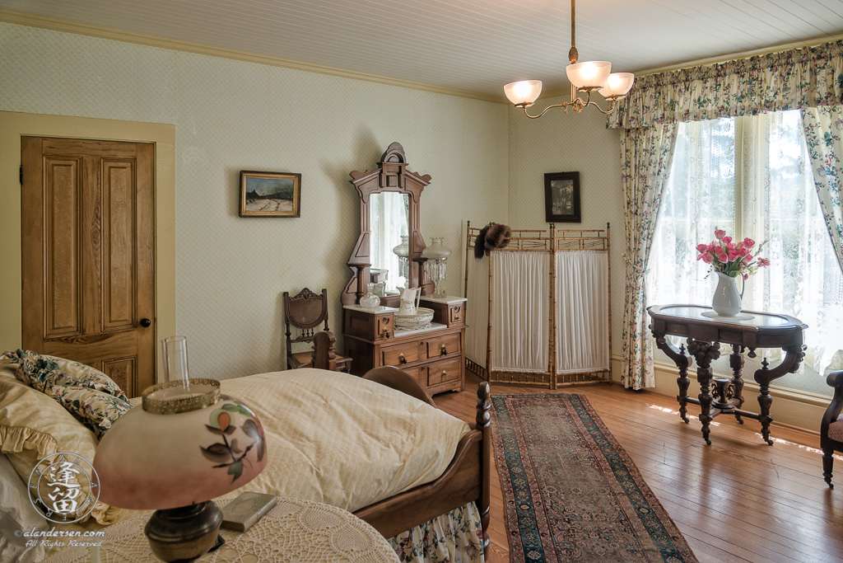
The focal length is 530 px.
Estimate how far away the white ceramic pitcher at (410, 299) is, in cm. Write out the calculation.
Endpoints: (410, 288), (407, 315)
Physical size ≈ 25.2 cm
Apparent size = √((410 - 407)² + (315 - 288)²) = 27 px
Depth = focal length × physical size / apparent size = 530 × 25.2 / 27 = 494.7 cm
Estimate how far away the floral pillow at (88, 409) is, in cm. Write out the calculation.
Endpoints: (50, 387), (104, 434)
Physical size ≈ 27.0 cm
Apparent size = √((104 - 50)² + (434 - 387)²) = 72 px
Depth = focal length × physical size / apparent size = 530 × 27.0 / 72 = 198.8 cm
